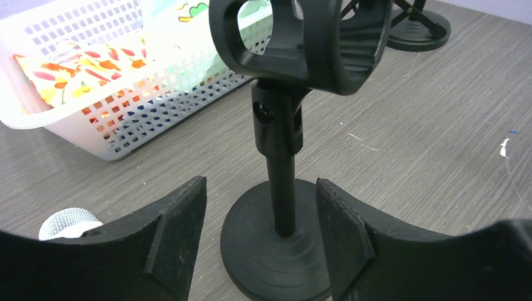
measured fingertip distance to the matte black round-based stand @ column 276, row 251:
0.090 m
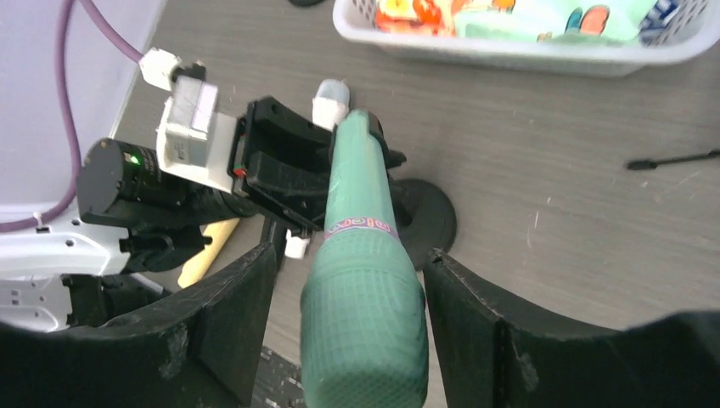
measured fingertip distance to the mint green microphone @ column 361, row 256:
0.030 m
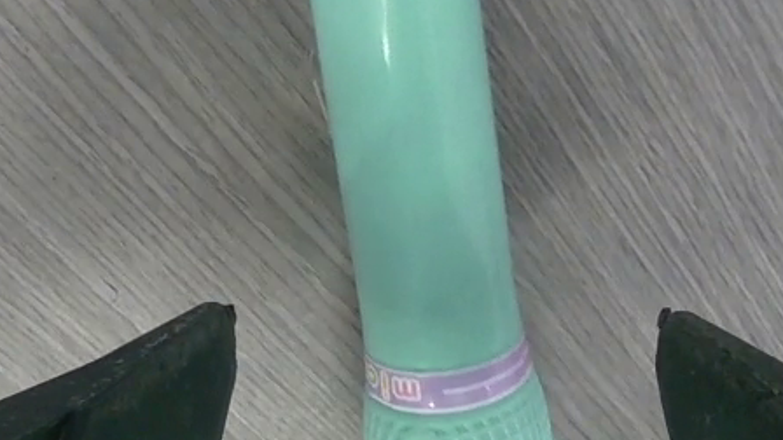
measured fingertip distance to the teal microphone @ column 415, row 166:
0.033 m
